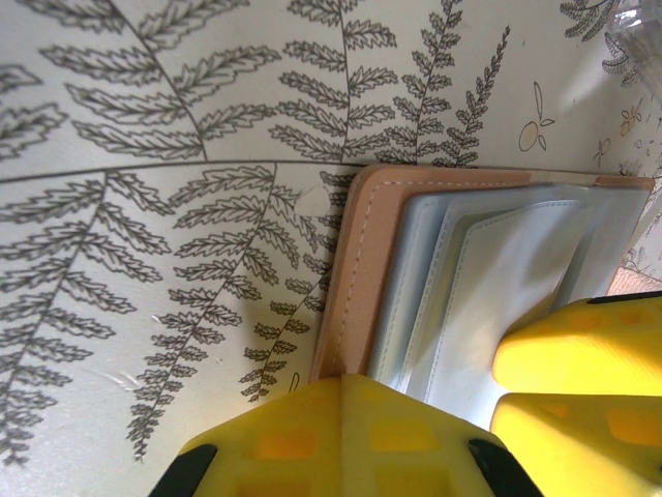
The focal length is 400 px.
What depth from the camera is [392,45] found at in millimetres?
69

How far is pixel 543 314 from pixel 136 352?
133mm

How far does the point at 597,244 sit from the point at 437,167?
0.102 m

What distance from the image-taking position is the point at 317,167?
7.0 cm

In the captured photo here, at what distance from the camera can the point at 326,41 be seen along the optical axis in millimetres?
62

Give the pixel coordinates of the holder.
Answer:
(347, 269)

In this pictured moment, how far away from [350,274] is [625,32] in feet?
0.364

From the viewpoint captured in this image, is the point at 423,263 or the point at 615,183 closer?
the point at 423,263

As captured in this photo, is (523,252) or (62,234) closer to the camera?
(62,234)

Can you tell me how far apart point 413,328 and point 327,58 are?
0.062 metres

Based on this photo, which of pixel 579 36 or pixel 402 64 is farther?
pixel 579 36

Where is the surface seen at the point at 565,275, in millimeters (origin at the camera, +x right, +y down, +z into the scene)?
(82, 9, 142)

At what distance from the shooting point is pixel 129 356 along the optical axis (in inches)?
2.47

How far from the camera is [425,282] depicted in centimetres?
9.2

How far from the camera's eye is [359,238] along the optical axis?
77mm

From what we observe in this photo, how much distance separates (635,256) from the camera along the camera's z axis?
0.212 metres

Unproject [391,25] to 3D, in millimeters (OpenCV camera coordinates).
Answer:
(10, -38, 68)

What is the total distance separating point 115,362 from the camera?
6.2 centimetres
